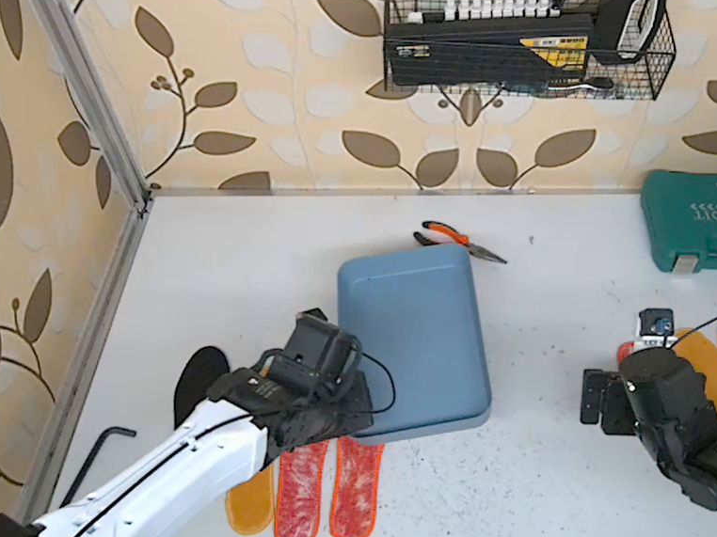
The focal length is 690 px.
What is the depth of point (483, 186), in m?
1.27
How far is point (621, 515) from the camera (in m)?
0.88
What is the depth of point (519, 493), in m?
0.90
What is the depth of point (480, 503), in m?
0.89
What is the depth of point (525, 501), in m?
0.89
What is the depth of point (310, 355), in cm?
66.3
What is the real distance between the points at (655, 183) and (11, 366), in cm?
102.3
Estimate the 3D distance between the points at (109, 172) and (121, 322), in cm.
29.0
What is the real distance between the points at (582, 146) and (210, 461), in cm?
86.4
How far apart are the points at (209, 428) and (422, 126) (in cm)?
71.7
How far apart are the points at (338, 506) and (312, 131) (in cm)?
60.8
